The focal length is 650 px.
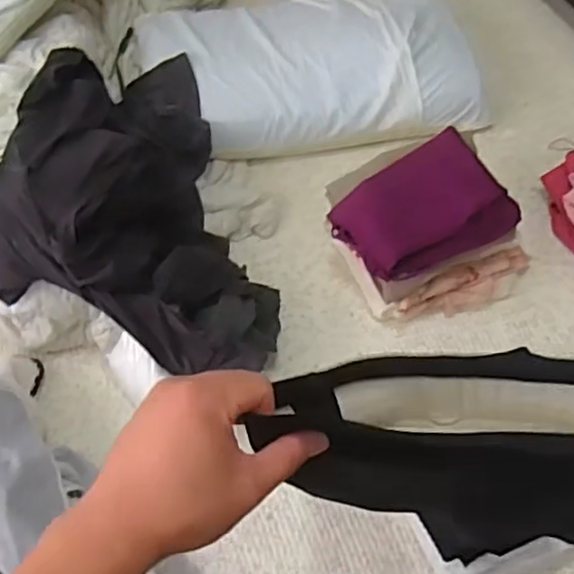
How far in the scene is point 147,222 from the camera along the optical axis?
100.2 centimetres

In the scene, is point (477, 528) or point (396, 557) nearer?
point (477, 528)

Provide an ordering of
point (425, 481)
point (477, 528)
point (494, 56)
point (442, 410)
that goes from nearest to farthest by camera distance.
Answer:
point (442, 410), point (425, 481), point (477, 528), point (494, 56)

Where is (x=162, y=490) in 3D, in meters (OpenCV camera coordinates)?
(-0.063, 0.102, 0.321)

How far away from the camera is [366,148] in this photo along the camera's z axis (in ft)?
4.276

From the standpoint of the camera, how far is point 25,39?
3.961 feet

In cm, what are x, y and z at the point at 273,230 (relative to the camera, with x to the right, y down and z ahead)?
(-2.6, -10.4, 121.0)

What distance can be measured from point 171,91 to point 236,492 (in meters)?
1.004

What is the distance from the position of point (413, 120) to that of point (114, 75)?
24.55 inches

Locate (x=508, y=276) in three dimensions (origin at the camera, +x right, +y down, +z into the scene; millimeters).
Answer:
(359, -16, 1114)

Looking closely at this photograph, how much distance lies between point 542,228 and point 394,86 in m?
0.374

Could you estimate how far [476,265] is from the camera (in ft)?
3.592

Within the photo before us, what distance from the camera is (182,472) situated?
327mm

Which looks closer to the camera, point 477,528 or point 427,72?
point 477,528

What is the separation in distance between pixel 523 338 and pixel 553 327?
0.172 ft

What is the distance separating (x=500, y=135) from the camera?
1.372 meters

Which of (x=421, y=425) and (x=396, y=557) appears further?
(x=396, y=557)

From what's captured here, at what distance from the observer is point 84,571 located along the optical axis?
0.983 ft

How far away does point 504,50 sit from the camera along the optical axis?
1461 mm

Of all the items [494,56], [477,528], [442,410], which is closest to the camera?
[442,410]

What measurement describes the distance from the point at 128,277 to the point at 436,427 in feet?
2.068

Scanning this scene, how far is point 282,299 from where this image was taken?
44.31 inches

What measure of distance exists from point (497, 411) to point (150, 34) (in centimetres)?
117.7
